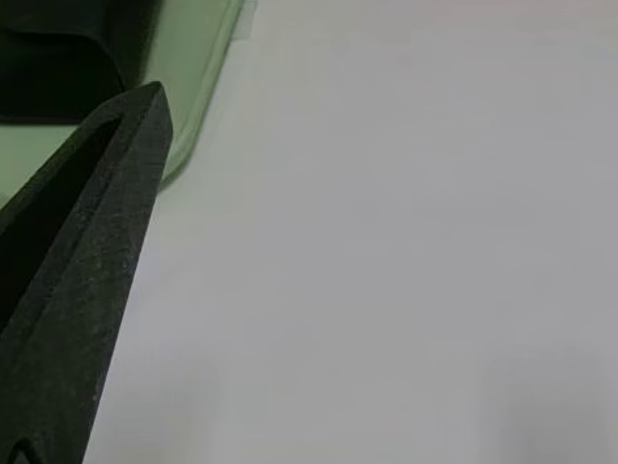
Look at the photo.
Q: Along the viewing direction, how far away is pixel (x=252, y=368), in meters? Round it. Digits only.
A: 0.25
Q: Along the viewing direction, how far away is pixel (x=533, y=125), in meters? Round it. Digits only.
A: 0.30
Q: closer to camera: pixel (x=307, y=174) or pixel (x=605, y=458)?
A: pixel (x=605, y=458)
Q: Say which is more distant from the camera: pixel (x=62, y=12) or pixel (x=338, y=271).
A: pixel (x=62, y=12)
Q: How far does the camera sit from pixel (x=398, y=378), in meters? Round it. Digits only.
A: 0.24
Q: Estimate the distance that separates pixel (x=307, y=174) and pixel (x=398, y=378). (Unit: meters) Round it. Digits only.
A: 0.09
